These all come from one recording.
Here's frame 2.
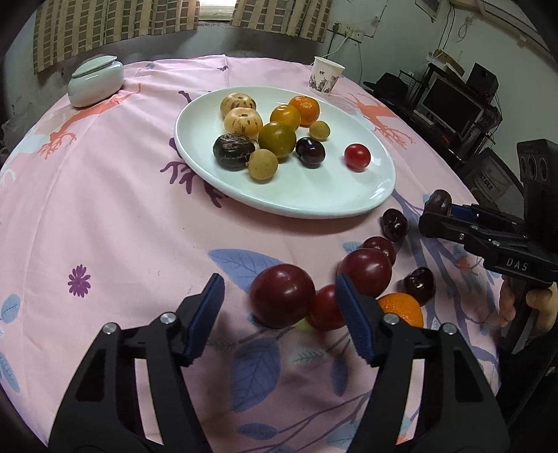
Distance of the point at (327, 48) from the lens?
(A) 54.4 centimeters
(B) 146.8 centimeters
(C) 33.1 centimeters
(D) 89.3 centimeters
D

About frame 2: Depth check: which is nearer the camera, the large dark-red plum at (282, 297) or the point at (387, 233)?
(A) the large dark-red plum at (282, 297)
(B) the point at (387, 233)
A

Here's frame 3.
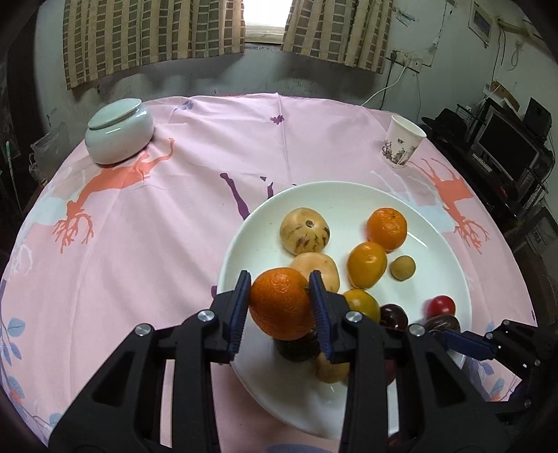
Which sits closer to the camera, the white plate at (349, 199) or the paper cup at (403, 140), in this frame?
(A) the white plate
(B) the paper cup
A

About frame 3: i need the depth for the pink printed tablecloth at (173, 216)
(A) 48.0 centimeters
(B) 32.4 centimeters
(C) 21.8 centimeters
C

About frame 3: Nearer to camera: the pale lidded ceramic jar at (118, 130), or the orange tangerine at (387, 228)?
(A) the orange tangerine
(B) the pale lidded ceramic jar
A

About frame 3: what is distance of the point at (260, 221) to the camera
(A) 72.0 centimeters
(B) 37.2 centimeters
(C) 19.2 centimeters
C

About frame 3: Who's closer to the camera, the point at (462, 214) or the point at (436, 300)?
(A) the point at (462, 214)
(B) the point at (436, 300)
B

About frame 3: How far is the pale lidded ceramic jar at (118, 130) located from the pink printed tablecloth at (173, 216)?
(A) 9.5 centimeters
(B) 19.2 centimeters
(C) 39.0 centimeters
B

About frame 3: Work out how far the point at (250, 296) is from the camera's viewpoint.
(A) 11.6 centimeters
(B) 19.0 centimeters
A

